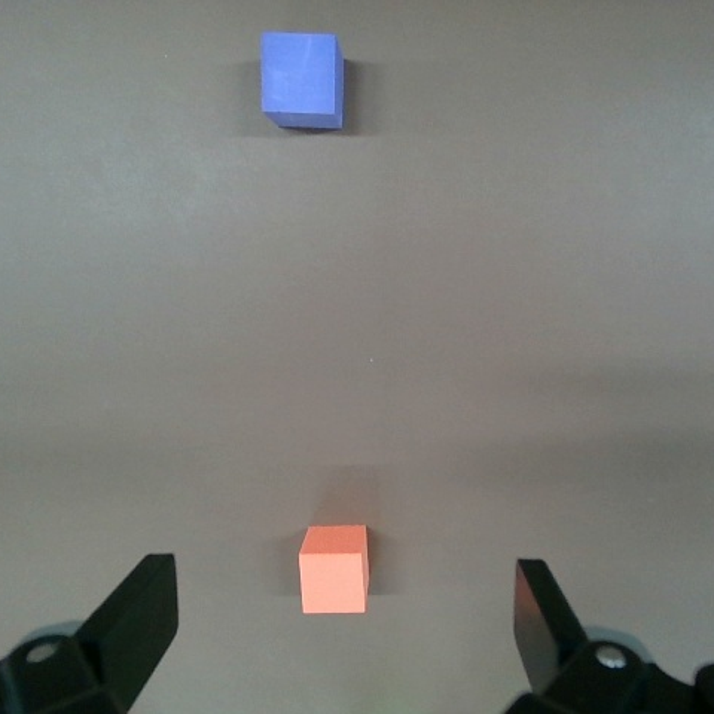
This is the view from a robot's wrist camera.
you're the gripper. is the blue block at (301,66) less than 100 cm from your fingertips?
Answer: Yes.
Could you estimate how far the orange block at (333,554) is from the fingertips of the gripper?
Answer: 41.1 cm.
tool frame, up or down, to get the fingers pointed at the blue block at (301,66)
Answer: Up.
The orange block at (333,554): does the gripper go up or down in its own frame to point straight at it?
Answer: Down.
